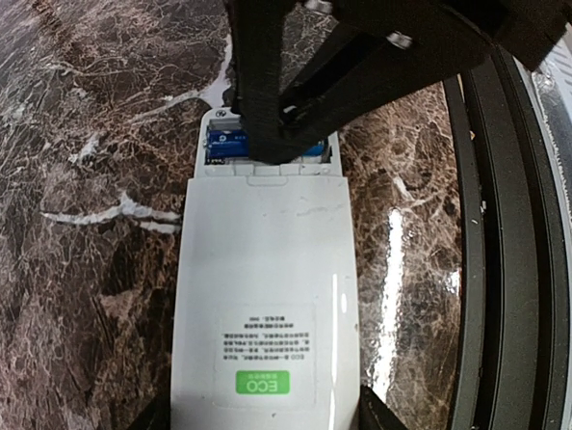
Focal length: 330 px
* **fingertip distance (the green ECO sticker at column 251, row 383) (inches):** 0.6
